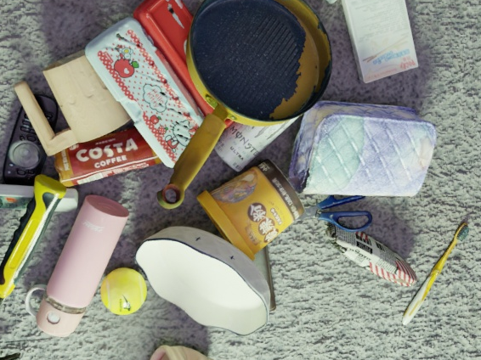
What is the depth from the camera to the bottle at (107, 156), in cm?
106.1
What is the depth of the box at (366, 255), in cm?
117.1
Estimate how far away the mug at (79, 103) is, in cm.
101.6
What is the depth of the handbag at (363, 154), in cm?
110.6
